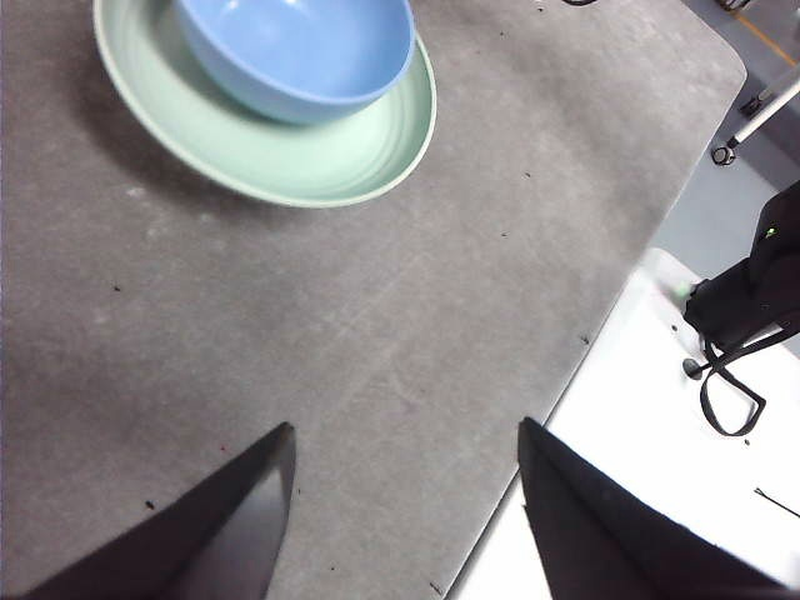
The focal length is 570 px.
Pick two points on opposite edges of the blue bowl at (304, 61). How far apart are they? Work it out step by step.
True span ~ 13.0 cm
Edges: (200, 61), (409, 61)
Apparent span = 409 - 200 = 209 px
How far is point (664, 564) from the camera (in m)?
0.070
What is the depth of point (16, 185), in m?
0.328
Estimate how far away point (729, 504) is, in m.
0.423
